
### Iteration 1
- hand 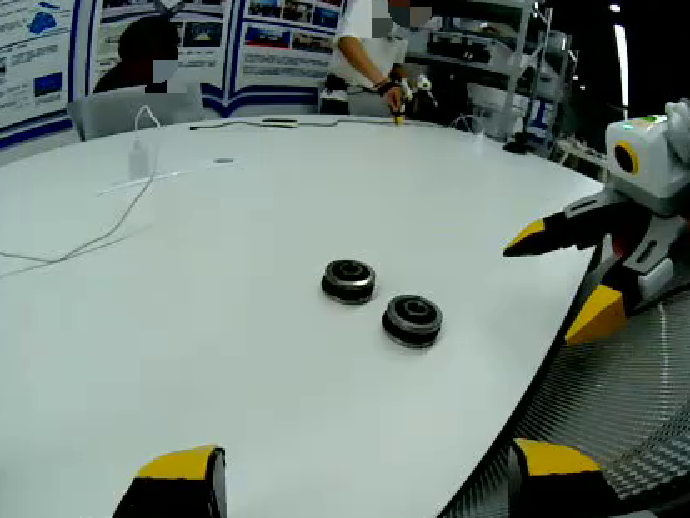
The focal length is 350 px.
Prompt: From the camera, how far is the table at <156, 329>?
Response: Approx. 230 millimeters

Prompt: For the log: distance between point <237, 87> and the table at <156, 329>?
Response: Approx. 2515 millimeters

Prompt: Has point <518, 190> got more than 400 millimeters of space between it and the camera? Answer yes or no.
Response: Yes

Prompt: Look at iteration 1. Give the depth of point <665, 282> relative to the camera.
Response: Approx. 161 millimeters

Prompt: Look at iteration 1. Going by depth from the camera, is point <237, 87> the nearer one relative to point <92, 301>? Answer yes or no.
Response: No


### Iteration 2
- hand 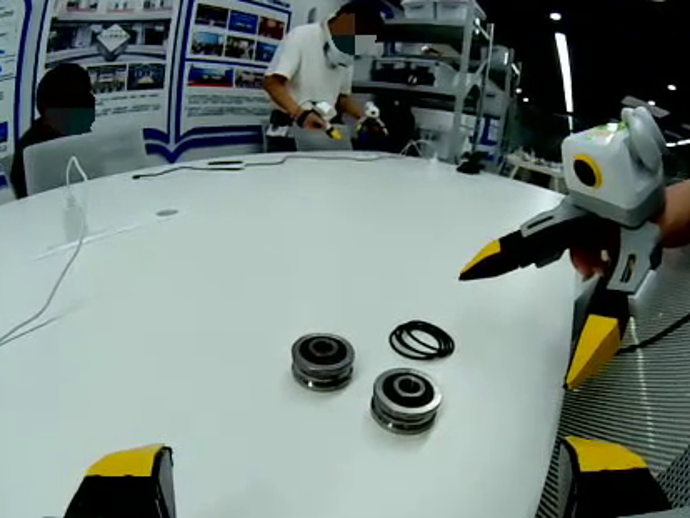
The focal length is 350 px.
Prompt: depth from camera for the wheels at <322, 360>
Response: Approx. 219 millimeters

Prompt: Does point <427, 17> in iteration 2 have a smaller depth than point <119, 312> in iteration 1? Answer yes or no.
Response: No

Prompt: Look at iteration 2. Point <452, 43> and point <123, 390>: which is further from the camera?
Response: Point <452, 43>

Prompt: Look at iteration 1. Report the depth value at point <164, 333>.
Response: Approx. 226 millimeters

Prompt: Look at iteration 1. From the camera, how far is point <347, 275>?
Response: Approx. 283 millimeters

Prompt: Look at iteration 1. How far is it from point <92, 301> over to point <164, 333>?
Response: Approx. 87 millimeters

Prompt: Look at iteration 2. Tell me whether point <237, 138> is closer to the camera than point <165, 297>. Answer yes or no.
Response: No

